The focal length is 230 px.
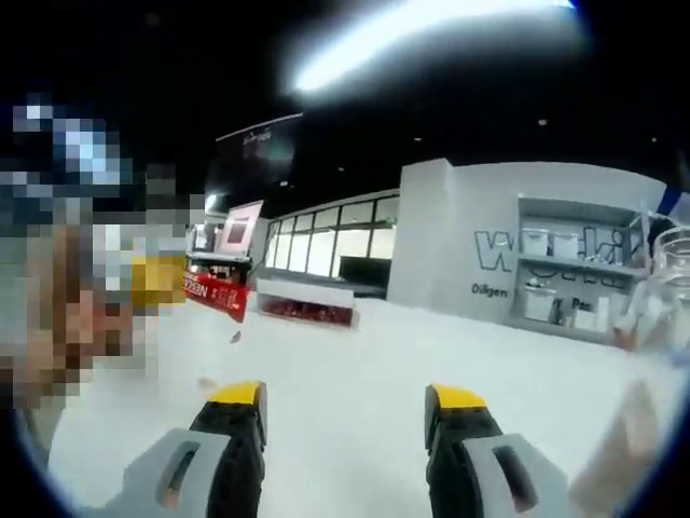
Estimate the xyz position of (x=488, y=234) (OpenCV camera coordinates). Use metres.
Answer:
(1.720, -0.558, 2.298)

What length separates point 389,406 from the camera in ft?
0.678

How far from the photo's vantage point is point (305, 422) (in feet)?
0.538

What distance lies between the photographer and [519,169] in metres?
1.922

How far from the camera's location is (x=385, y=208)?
3.933m

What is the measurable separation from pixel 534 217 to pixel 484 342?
2280 mm

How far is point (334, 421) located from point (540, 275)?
2653mm

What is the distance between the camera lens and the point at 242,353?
0.925ft

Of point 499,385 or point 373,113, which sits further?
point 373,113

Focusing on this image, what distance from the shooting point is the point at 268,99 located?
1783 mm

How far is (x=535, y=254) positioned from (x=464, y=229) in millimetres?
1140

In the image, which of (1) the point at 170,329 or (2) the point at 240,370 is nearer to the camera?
(2) the point at 240,370

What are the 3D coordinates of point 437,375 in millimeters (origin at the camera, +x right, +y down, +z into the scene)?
(136, 138, 297)

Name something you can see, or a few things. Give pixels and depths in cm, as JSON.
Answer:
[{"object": "box", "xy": [307, 305], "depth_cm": 55.4}, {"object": "white table", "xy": [356, 367], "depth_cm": 30.4}]

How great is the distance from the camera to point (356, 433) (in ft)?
0.517

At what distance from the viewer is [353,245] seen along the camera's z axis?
4.458 meters

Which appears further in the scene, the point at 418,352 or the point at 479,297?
the point at 479,297

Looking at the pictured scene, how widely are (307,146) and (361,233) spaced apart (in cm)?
199.5
